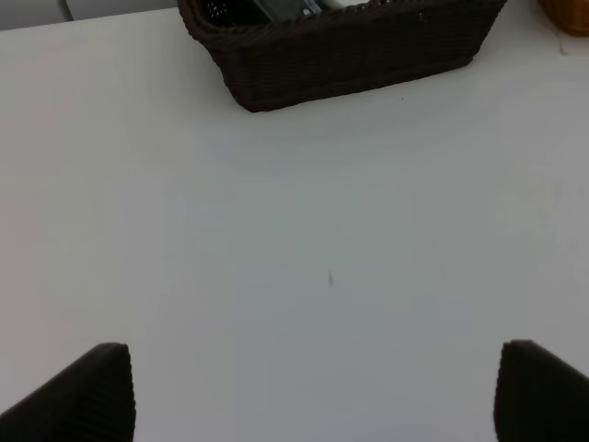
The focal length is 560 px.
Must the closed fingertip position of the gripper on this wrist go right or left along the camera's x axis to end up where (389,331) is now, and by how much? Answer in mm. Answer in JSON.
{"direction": "right", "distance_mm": 62}

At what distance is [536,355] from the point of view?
0.109 metres

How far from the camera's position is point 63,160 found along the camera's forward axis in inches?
20.42

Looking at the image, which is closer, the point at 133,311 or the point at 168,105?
the point at 133,311

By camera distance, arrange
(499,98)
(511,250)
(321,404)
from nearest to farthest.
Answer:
(321,404) → (511,250) → (499,98)

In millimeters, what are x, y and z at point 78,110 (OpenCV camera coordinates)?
(-219, -113, 558)

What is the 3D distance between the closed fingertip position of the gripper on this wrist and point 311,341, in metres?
0.286

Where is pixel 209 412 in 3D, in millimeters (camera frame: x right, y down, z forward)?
(-61, 127, 378)

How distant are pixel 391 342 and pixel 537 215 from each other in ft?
0.555

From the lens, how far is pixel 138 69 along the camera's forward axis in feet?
1.937

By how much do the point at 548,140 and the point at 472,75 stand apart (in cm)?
10.5

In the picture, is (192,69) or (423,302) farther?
(192,69)

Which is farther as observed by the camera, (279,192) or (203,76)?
(203,76)

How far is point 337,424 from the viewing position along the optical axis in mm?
370

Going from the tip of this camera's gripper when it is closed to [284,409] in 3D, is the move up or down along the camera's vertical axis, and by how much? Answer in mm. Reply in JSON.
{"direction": "down", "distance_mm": 94}

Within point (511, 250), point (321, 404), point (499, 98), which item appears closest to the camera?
point (321, 404)

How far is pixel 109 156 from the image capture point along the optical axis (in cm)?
52.1

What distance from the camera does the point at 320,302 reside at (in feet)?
1.389

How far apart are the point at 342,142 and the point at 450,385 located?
23.9 cm

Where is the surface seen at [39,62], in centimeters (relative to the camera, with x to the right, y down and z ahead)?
(-27.9, -17.4, 60.4)

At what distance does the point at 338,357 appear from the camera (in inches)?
15.63

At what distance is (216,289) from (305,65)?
21.7cm

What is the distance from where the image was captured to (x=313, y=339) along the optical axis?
1.332 feet

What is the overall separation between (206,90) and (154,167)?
10.8 centimetres

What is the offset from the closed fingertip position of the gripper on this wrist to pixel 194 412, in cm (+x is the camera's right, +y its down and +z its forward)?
(-7.4, 9.7, 25.5)

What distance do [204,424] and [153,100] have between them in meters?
0.329

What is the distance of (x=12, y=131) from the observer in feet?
1.783
